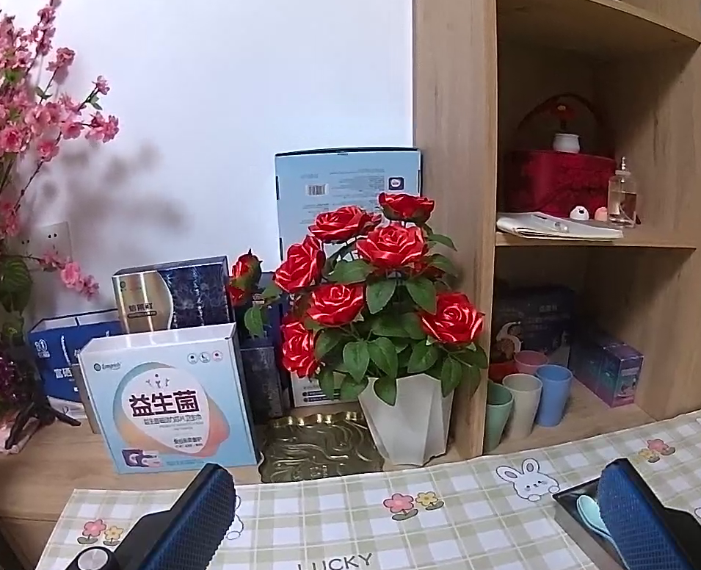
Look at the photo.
Depth reading at the spot at pixel x=672, y=546 in inches?

2.4 inches

Report the depth value at the spot at pixel x=577, y=504. In inches, please.

19.3 inches

I need the actual distance from the spot at pixel x=246, y=88 to the spot at pixel x=503, y=502, not the on-screen one. In inches, please.

34.1 inches

How far off is the spot at pixel x=313, y=285 from whoever took this picture in inches?

21.9 inches

Find the depth of the spot at pixel x=697, y=18. In inches, please.

20.3 inches

How far apart are the spot at pixel x=697, y=18 and the spot at pixel x=577, y=504 in real space, point to point in inches?

32.9 inches

